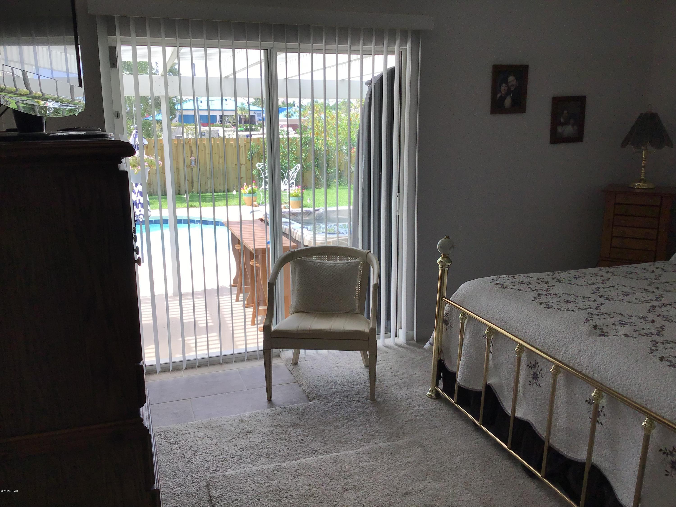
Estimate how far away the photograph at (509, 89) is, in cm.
402.6
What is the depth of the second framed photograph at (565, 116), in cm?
422.9
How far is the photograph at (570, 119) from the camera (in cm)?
422.9
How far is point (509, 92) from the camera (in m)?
4.01
